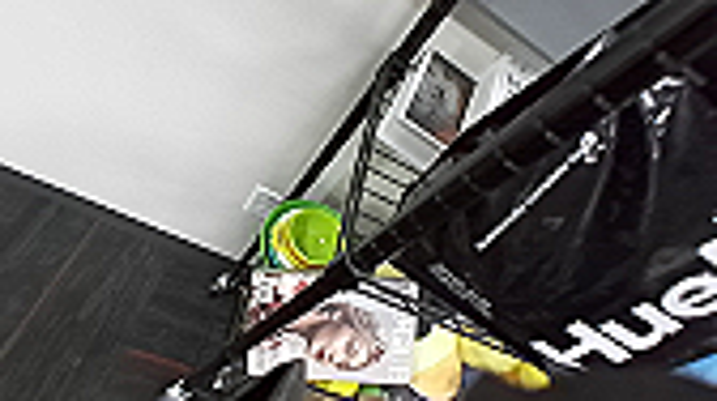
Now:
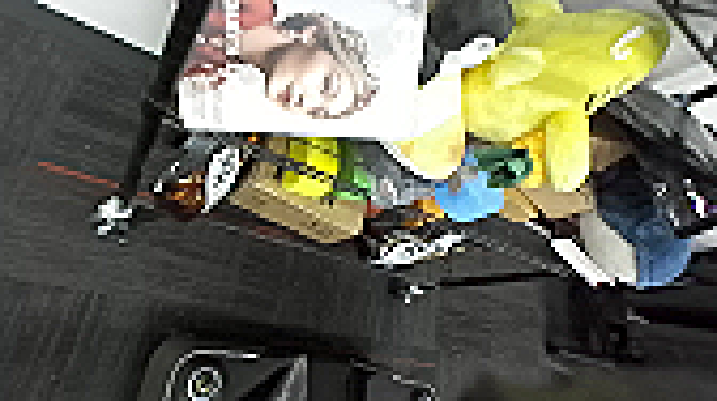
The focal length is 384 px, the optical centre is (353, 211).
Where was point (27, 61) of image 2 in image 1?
[132, 265]
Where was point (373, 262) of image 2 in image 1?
out of view
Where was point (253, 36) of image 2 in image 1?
[301, 317]
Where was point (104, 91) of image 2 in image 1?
[182, 283]
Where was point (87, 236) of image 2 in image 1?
out of view
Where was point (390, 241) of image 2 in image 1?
out of view
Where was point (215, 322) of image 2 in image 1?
out of view
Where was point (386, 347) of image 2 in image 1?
out of view
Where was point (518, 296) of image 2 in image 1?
out of view
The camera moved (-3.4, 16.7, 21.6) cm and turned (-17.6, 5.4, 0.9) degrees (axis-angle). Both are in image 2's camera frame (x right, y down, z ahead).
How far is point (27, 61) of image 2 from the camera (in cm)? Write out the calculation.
In image 1: (132, 265)
Lens distortion: small
Without the rotation = (132, 265) rotated by (17.6, -5.4, -0.9) degrees = (80, 150)
Shift in y = 150 - 61 = 89 px
Pixels from centre = 150 - 211 = -61 px
Depth = (focal length · move down - pixels from centre · move ahead) / shift = (384 · 16.7 - (-61) · 21.6) / 89 = (6412.8 - (-1317.6)) / 89 = 7730.4 / 89 = 86.9 cm
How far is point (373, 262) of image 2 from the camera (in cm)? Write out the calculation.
In image 1: out of view, so can't triangulate
Depth ≈ 101.2 cm
